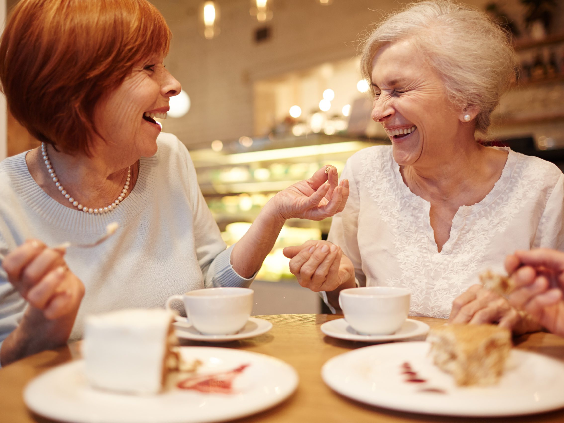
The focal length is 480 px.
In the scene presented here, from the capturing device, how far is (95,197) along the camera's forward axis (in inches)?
53.5

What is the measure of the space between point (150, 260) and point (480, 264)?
3.42 feet

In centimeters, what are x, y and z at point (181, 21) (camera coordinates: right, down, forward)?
(-190, -360, 903)

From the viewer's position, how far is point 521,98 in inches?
210

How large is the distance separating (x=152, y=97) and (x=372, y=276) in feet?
3.12

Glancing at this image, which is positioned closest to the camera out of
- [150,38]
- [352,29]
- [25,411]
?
[25,411]

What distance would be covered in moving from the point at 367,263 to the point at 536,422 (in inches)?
43.9

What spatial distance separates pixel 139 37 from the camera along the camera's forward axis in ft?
4.15

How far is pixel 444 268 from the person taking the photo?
1551 millimetres

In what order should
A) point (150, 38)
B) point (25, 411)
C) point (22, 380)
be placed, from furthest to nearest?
point (150, 38) → point (22, 380) → point (25, 411)

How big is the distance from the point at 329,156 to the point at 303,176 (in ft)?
1.10

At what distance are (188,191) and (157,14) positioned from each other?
576 millimetres

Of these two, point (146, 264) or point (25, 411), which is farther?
point (146, 264)

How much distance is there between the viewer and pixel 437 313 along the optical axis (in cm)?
152

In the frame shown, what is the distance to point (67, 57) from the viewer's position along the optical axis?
1172 mm

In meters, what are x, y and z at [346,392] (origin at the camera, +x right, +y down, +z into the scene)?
(0.09, 0.25, 0.66)

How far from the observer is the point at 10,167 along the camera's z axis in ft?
4.14

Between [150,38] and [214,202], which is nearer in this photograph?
[150,38]

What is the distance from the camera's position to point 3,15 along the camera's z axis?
204 cm

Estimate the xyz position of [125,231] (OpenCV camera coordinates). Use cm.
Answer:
(-45, 6, 137)

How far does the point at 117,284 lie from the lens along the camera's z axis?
52.0 inches

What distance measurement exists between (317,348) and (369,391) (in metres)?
0.32

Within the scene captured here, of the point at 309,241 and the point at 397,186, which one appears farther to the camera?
the point at 397,186
